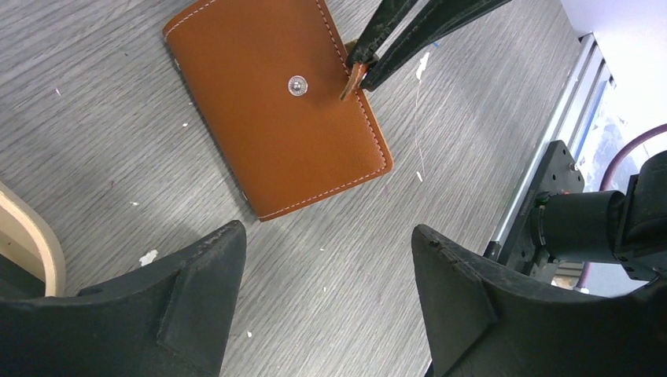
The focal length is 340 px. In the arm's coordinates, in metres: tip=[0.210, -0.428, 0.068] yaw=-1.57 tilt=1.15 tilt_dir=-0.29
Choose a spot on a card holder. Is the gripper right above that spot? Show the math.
Card holder: at (260, 54)
Spot straight below the gripper: (281, 236)
Gap right in the picture ≈ -0.033 m
Gap up in the picture ≈ 0.076 m
Picture right, in the arm's axes = (cos(yaw), sin(yaw)) = (cos(-1.57), sin(-1.57)) = (0.001, -1.000)
Picture up, in the arm's axes = (-sin(yaw), cos(yaw)) = (1.000, 0.001)
Move = gap right * picture right + gap up * picture up = -0.033 * (0.001, -1.000) + 0.076 * (1.000, 0.001) = (0.076, 0.033) m
New position = tip + move = (0.210, -0.428) + (0.076, 0.033) = (0.286, -0.395) m
Distance to move = sqrt(0.076^2 + 0.033^2) = 0.083 m
Lined up (within 0.02 m)? 0.083 >= 0.02, so no
